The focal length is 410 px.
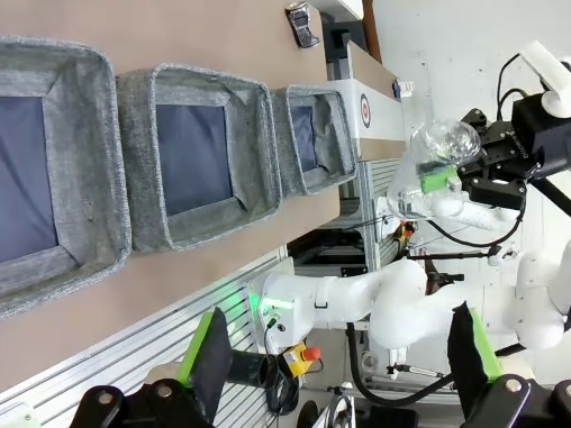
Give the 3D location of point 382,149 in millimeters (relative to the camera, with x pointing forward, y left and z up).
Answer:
(2301, -561, 373)

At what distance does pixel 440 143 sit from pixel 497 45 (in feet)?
11.07

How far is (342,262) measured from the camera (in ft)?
7.45

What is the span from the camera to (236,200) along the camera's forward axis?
69.3cm

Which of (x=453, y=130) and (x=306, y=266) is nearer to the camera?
(x=453, y=130)

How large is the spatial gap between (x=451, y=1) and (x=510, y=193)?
3.48 metres

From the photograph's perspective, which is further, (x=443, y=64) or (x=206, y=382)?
(x=443, y=64)

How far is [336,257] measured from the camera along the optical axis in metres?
2.39

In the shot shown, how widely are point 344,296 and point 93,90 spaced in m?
0.72

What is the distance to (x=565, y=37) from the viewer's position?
8.656 ft

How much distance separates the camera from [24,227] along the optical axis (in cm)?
35.5

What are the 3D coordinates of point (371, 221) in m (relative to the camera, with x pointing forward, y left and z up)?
(2.029, -0.433, -0.040)

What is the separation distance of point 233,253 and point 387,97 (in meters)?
2.07

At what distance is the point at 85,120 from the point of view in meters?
0.39

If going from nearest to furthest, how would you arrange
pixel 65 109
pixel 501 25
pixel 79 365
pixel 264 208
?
1. pixel 65 109
2. pixel 79 365
3. pixel 264 208
4. pixel 501 25

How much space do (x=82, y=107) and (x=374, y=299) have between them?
72.9 cm

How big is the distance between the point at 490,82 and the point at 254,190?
3167 millimetres

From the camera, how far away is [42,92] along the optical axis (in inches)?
14.51

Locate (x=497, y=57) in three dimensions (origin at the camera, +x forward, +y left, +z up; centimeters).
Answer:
(298.6, -179.4, 134.8)

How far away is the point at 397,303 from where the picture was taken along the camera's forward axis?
0.83m

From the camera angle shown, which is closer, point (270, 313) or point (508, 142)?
point (508, 142)

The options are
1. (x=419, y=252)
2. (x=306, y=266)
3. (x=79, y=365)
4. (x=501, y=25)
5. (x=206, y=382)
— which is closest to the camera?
(x=206, y=382)

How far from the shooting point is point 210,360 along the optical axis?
12.2 cm
